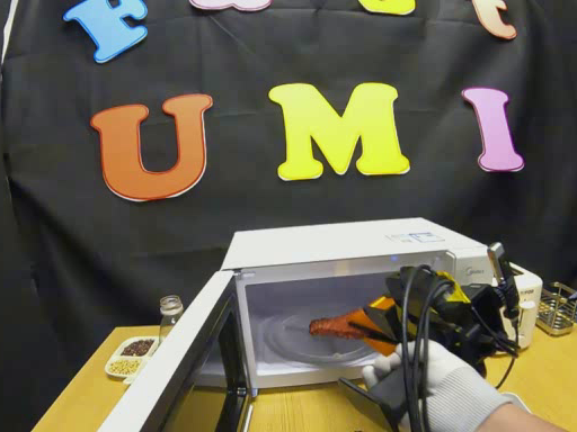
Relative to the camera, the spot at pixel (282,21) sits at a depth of 0.883 meters.
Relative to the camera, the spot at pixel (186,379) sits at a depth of 0.243 meters.
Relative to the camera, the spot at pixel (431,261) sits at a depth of 0.496 meters.
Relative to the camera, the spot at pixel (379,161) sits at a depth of 0.928 meters.
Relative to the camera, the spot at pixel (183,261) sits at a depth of 0.861 meters.
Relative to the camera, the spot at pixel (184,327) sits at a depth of 0.306 meters.
